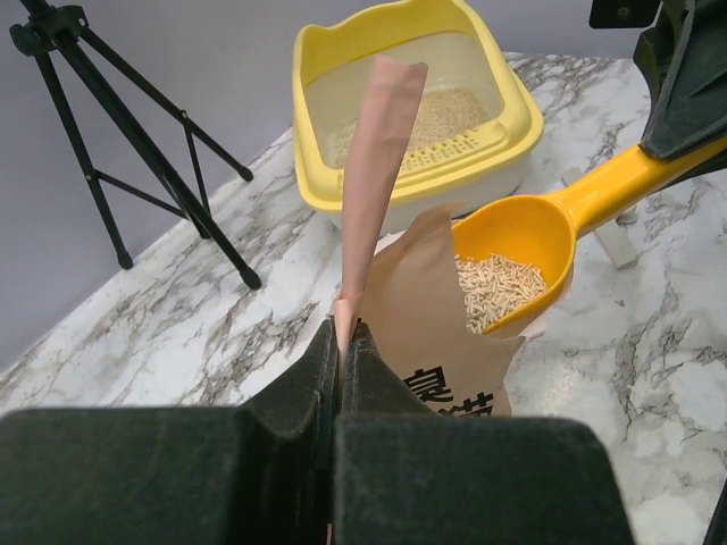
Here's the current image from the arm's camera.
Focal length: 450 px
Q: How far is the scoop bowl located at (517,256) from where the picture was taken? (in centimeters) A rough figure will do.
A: About 24 cm.
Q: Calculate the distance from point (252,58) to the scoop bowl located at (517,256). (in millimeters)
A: About 624 mm.
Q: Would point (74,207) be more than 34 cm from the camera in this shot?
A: Yes.
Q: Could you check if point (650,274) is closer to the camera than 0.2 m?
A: No.
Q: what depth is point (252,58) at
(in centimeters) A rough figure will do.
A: About 70 cm.
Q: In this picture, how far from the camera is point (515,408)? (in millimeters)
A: About 366 mm.
